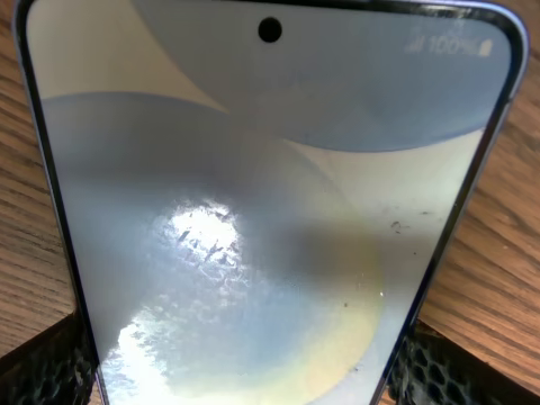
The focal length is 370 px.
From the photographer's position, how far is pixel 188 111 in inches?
2.25

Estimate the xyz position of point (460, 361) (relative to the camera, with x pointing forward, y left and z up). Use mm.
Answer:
(71, -36, -30)

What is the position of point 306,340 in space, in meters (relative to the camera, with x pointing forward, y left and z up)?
(0.085, -0.008, -0.032)

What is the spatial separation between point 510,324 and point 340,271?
0.193 feet

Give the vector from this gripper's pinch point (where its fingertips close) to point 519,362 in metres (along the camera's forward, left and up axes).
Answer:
(0.013, -0.078, -0.012)

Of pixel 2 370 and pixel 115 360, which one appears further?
pixel 115 360

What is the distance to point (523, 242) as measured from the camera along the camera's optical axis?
0.09 meters

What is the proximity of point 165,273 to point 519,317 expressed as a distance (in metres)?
0.09

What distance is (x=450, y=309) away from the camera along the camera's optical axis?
0.315 feet

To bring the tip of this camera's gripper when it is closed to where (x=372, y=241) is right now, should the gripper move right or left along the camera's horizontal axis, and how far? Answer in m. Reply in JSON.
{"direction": "right", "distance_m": 0.026}

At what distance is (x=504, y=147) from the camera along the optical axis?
0.07 metres

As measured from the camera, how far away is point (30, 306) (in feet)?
0.30

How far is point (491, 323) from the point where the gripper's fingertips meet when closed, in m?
0.07

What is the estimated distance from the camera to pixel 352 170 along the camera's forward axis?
0.06m

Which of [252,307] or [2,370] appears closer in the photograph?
[2,370]

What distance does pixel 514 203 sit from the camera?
0.08 metres

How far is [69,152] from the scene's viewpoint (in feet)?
0.20

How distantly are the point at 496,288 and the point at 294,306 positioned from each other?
5.3 cm

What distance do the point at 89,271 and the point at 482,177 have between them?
0.08 meters

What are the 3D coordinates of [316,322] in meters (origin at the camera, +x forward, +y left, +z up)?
(0.082, -0.010, -0.027)

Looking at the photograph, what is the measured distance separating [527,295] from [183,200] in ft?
0.29

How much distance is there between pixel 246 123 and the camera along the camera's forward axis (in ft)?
0.19

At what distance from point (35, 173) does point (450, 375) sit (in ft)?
0.30
